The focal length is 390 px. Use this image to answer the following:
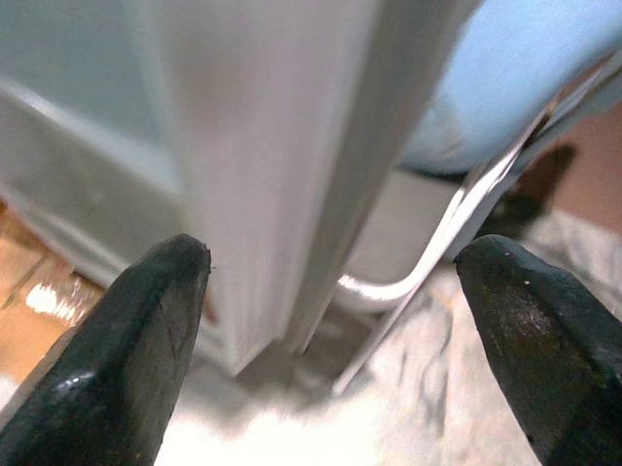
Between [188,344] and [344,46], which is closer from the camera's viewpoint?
[188,344]

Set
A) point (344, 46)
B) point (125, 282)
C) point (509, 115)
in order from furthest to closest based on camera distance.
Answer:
1. point (509, 115)
2. point (344, 46)
3. point (125, 282)

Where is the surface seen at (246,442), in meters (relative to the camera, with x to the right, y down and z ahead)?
(-0.112, 0.385, 0.699)

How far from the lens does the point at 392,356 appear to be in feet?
2.660

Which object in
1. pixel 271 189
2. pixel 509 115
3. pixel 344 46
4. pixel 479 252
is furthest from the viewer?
pixel 509 115

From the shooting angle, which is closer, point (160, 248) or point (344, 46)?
point (160, 248)

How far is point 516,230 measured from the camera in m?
1.016

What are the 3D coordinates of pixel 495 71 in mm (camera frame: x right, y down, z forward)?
(206, -175, 425)

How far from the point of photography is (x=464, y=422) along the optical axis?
2.517 feet

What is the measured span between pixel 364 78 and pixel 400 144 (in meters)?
0.042

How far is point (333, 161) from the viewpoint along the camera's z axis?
0.185 metres

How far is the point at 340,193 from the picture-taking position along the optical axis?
210 millimetres

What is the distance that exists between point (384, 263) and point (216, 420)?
0.465 m

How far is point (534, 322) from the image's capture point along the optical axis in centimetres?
7.1

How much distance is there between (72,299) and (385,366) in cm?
64.6

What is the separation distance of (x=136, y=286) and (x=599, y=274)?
3.930ft

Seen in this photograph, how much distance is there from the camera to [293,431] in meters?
0.717

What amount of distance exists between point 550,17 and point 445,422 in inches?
27.77

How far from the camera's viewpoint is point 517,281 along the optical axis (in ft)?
0.252

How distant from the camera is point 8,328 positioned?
73.8 centimetres

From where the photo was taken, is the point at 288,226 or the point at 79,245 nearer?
the point at 288,226

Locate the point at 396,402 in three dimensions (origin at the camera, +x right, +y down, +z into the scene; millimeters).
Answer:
(173, 343, 767)

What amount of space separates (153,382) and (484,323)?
0.235 feet
